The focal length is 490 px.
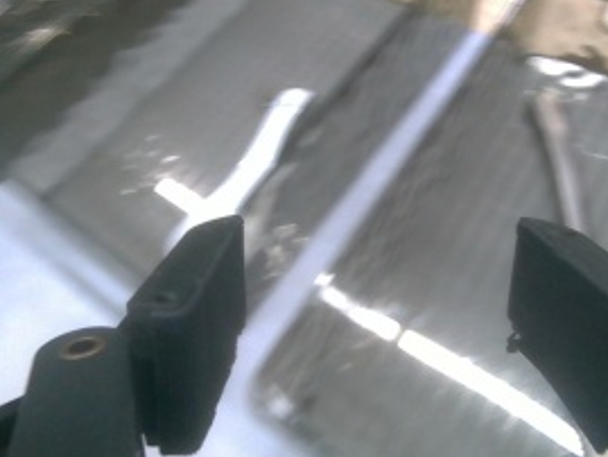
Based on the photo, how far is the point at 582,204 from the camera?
0.245 metres

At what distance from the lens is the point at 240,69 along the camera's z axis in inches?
12.67

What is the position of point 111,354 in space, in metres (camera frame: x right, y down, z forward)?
(-0.025, 0.017, 0.067)

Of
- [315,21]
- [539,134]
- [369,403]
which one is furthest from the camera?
[315,21]

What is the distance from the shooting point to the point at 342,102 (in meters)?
0.214

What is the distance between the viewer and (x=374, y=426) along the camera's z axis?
0.707ft

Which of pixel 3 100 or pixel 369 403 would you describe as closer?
pixel 369 403

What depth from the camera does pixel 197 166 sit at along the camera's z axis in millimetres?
291

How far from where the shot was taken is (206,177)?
0.287 meters

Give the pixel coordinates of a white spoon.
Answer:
[252,168]

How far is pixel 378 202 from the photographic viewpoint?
182 mm

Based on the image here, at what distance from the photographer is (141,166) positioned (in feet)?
0.976

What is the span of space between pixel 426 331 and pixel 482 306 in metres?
0.030

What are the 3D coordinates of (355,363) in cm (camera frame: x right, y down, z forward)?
(2.5, 6.2, 22.9)

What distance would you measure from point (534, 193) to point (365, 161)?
9.2cm

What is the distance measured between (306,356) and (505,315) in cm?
11.1

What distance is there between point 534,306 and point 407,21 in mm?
178

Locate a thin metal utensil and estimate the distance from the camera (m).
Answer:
[563, 173], 0.253 m

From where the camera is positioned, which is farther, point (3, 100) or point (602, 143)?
point (3, 100)
